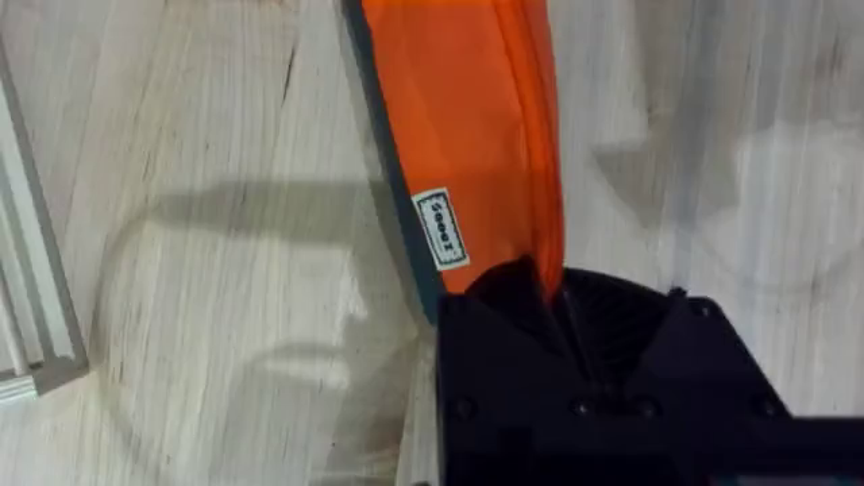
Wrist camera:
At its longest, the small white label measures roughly 3.4 centimetres.
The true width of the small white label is 1.5 centimetres.
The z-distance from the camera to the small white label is 20.9 centimetres.
